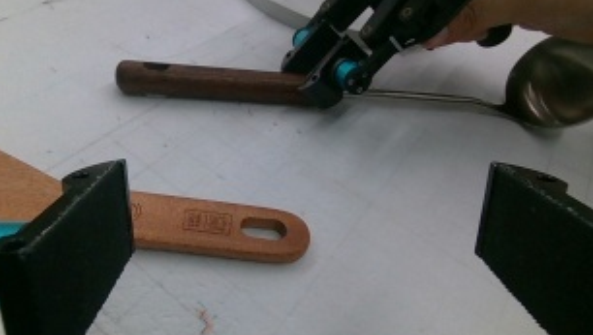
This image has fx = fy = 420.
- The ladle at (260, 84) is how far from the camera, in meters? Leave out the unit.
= 0.241
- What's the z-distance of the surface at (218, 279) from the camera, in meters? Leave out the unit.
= 0.170
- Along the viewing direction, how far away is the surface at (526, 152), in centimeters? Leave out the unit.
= 27.6
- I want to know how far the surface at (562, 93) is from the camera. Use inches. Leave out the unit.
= 10.8
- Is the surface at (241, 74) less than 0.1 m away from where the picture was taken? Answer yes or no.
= No
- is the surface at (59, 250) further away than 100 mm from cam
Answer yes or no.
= No
